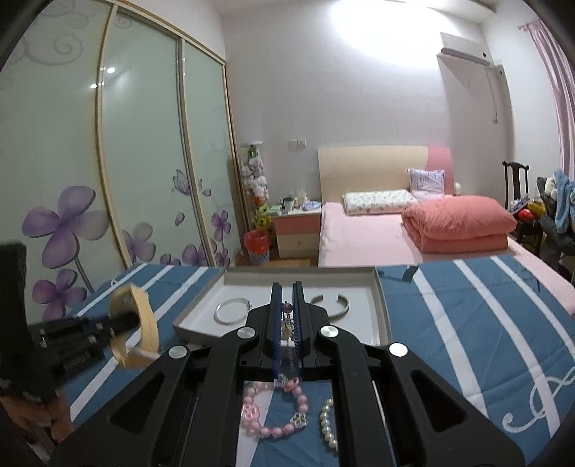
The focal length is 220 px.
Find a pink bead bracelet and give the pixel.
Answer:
(277, 410)

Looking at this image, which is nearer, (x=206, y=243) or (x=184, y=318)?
(x=184, y=318)

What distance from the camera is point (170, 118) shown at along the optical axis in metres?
1.272

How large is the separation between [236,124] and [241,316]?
230.8cm

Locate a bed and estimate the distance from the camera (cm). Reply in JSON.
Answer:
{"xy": [365, 236], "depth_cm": 137.2}

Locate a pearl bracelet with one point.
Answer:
(326, 422)

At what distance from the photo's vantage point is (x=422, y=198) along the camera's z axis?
1.743m

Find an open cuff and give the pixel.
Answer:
[331, 307]

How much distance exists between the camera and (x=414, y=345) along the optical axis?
24.2 cm

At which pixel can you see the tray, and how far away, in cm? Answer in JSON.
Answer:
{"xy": [381, 301], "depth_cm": 32.2}

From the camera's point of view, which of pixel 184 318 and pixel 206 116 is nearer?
pixel 184 318

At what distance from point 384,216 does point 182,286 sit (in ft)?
5.254

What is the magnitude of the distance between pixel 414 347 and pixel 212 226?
178.0 centimetres

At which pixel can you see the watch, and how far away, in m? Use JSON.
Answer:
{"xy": [149, 326], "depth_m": 0.143}

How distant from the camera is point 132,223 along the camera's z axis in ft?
3.278

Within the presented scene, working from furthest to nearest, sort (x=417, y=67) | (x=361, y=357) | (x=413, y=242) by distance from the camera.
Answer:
(x=417, y=67) → (x=413, y=242) → (x=361, y=357)

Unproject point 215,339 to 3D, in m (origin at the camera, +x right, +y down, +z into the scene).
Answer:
(-0.101, 0.151, 0.278)

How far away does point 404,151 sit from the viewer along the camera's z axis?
75.00 inches

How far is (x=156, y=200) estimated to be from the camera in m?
1.203

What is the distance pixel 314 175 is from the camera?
2231 millimetres

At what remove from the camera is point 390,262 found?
1.043 m

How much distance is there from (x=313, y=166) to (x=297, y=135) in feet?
1.227

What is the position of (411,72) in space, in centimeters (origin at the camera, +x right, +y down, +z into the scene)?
(133.9, -172.4, 162.8)
